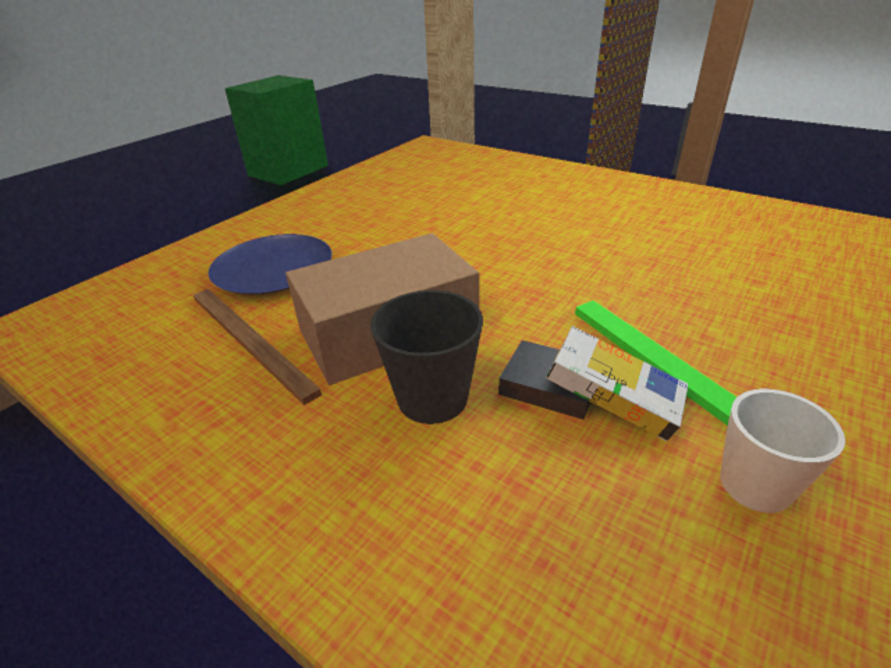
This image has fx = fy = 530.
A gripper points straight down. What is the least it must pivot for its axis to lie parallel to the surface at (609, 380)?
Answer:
73 deg
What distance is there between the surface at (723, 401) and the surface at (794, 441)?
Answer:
6 cm
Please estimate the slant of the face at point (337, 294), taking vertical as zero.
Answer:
90 deg
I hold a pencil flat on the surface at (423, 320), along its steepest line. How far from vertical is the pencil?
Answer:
9 deg
